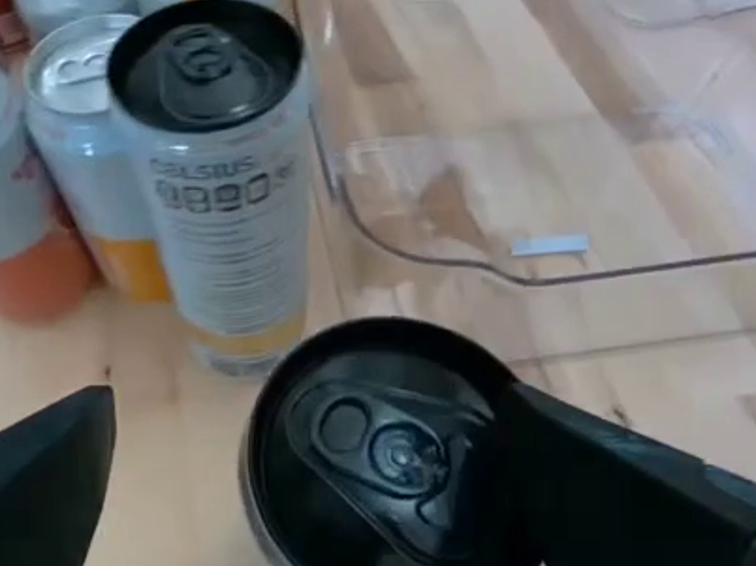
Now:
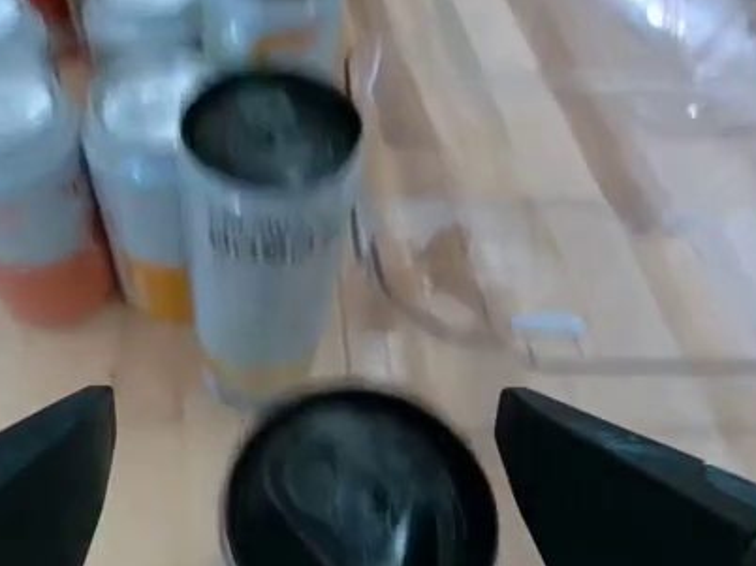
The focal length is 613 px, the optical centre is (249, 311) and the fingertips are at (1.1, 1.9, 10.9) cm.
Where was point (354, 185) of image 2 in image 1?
[305, 110]
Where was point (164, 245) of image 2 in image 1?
[129, 216]
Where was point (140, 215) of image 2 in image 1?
[98, 188]
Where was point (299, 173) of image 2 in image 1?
[242, 109]
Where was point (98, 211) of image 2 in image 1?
[58, 193]
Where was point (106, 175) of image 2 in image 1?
[55, 153]
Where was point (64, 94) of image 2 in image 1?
[6, 79]
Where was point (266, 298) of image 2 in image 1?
[232, 249]
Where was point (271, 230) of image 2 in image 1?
[220, 173]
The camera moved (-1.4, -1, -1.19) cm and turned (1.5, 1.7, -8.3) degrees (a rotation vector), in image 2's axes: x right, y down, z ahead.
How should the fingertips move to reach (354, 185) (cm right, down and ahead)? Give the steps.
In image 1: (305, 110)
Lens distortion: small
Without the rotation = (305, 110) rotated by (-1.5, -1.7, 8.3) degrees = (313, 137)
Shift in y = 137 - 185 = -48 px
Pixels from centre = 137 - 311 = -174 px
Depth = (focal length · move down - pixels from centre · move ahead) / shift = (613 · (-1) - (-174) · (-1.19)) / (-48) = (-613 - 207.06) / (-48) = -820.06 / (-48) = 17.1 cm
Right of the camera = (x - centre x) · depth / focal length = (354 - 249) · 17.1 / 613 = 2.9 cm
Down from the camera = (y - centre y) · depth / focal length = (185 - 311) · 17.1 / 613 = -3.5 cm
From the fingertips = (right, down, depth) - fingertips = (2.9, -3.5, 17.1) - (1.1, 1.9, 10.9) = (1.8, -5.4, 6.2) cm
If I closed now, would that point be between the fingertips? no
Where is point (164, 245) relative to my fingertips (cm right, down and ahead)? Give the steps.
In image 1: (129, 216)
Lens distortion: small
Without the rotation = (129, 216) rotated by (-1.5, -1.7, 8.3) degrees = (124, 214)
Shift in x = 124 - 164 = -40 px
Pixels from centre = 124 - 249 = -125 px
Depth = (focal length · move right - pixels from centre · move ahead) / shift = (613 · (-1.4) - (-125) · (-1.19)) / (-40) = (-858.2 - 148.75) / (-40) = -1006.95 / (-40) = 25.2 cm
Right of the camera = (x - centre x) · depth / focal length = (164 - 249) · 25.2 / 613 = -3.5 cm
Down from the camera = (y - centre y) · depth / focal length = (245 - 311) · 25.2 / 613 = -2.7 cm
From the fingertips = (right, down, depth) - fingertips = (-3.5, -2.7, 25.2) - (1.1, 1.9, 10.9) = (-4.6, -4.6, 14.3) cm
If I closed now, would that point be between the fingertips? no
